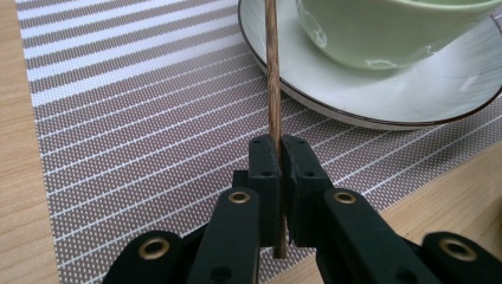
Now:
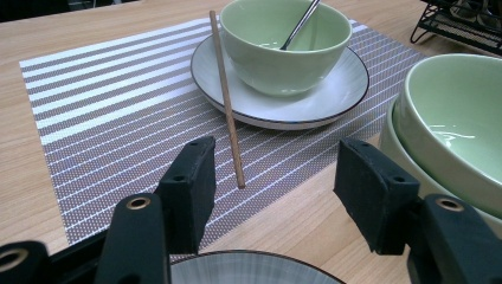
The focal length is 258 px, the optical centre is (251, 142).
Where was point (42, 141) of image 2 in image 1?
[32, 100]
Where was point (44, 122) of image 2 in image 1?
[37, 72]
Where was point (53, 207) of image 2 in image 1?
[41, 204]
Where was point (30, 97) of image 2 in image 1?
[22, 33]
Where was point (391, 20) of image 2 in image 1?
out of view
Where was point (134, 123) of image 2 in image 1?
[154, 87]
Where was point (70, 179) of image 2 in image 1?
[65, 163]
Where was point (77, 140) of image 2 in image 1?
[78, 104]
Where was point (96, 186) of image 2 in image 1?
[98, 178]
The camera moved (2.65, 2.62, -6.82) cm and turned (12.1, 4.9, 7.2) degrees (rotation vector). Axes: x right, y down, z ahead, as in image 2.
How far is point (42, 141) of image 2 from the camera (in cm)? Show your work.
Match in image 1: (32, 100)
Lens distortion: small
Corrected for the turn = (32, 100) rotated by (-12.1, -4.9, -7.2) degrees = (-9, 185)
Disparity in x = -9 - 42 = -51 px
Pixels from centre = -9 - 251 = -260 px
Depth = (focal length × move right - pixels from centre × move ahead) / disparity = (258 × 2.65 - (-260) × (-6.82)) / (-51) = (683.7 - 1773.2) / (-51) = -1089.5 / (-51) = 21.4 cm
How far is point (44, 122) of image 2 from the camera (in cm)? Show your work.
Match in image 1: (37, 72)
Lens distortion: small
Corrected for the turn = (37, 72) rotated by (-12.1, -4.9, -7.2) degrees = (-1, 155)
Disparity in x = -1 - 44 = -45 px
Pixels from centre = -1 - 251 = -252 px
Depth = (focal length × move right - pixels from centre × move ahead) / disparity = (258 × 2.65 - (-252) × (-6.82)) / (-45) = (683.7 - 1718.64) / (-45) = -1034.94 / (-45) = 23.0 cm
